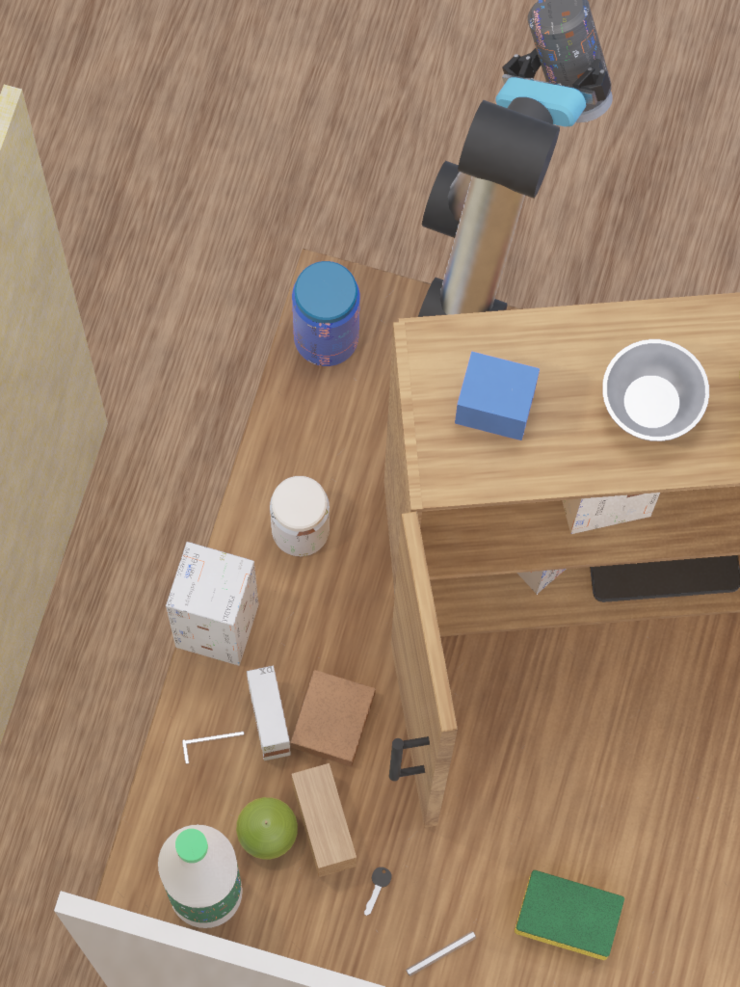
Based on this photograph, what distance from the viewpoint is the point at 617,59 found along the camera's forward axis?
415.5 centimetres

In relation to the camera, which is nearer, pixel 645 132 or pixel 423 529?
pixel 423 529

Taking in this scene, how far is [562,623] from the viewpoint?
2935mm

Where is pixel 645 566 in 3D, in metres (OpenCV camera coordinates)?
(0.294, 0.078, 2.945)

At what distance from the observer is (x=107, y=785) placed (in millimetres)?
3832

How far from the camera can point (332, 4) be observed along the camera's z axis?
164.40 inches

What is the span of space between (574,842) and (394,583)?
0.33 metres

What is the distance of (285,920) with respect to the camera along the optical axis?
285.1 cm

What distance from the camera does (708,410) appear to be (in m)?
2.49

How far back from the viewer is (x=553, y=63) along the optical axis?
2979 millimetres

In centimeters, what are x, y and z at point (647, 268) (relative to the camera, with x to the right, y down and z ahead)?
(40.8, -33.2, 406.0)

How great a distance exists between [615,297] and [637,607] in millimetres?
1182

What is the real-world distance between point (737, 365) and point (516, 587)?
52.6 centimetres

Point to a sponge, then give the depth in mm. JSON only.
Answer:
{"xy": [569, 915], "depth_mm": 2822}

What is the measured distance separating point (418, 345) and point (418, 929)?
68.2cm

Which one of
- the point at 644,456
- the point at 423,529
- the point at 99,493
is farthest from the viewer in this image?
the point at 99,493

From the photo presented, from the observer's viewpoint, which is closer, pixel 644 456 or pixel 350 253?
pixel 644 456

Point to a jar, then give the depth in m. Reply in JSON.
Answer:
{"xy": [568, 45], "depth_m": 2.956}

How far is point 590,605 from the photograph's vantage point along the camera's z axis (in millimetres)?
2940
